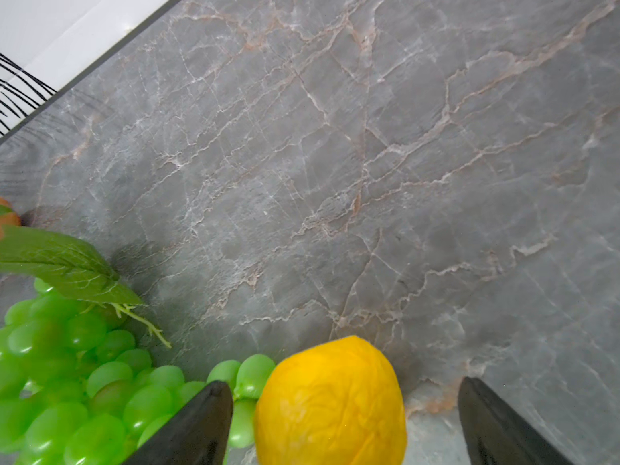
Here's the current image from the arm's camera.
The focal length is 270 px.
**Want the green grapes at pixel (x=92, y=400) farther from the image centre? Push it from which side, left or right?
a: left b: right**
b: right

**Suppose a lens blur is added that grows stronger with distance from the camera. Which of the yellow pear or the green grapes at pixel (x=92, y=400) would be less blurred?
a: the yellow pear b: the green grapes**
a: the yellow pear

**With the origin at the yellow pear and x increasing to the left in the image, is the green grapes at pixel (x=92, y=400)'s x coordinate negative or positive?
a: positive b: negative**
a: positive

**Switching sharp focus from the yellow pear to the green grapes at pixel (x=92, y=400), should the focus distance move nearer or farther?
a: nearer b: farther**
b: farther

